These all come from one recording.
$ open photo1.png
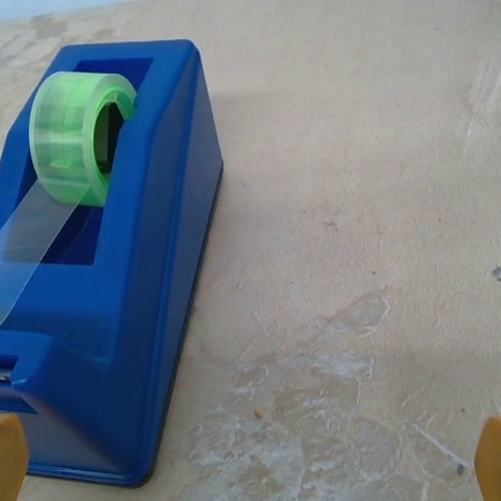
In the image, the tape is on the left.
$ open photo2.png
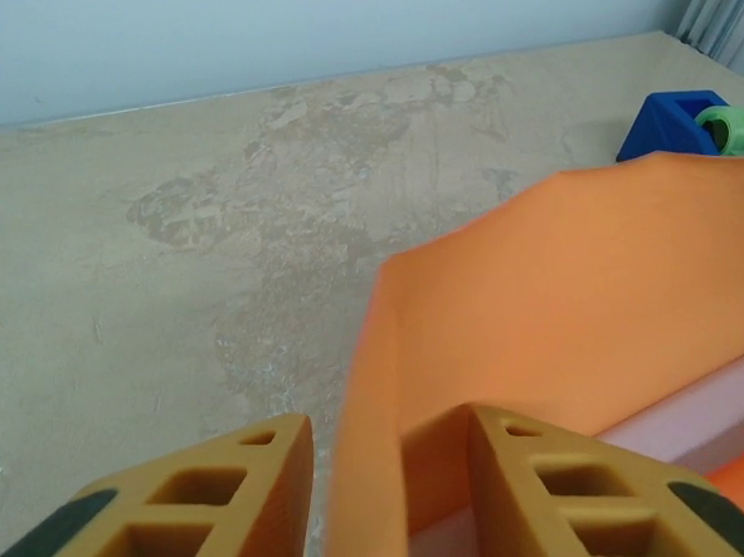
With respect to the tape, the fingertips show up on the left side of the frame.
